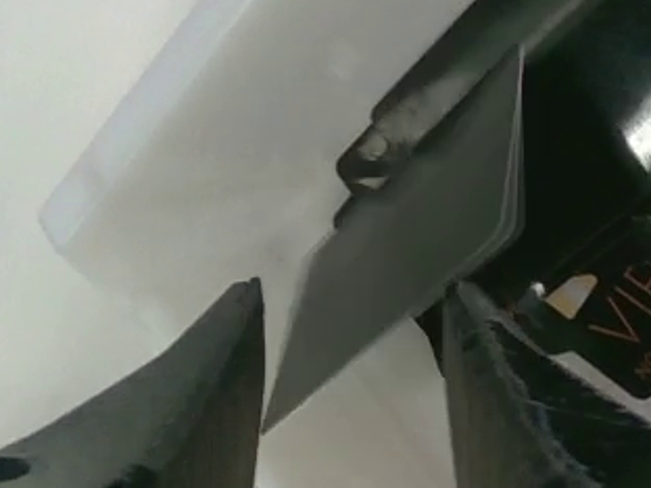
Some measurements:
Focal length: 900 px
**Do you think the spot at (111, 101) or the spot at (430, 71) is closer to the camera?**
the spot at (430, 71)

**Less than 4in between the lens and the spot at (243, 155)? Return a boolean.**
false

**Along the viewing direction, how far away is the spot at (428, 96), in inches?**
7.9in

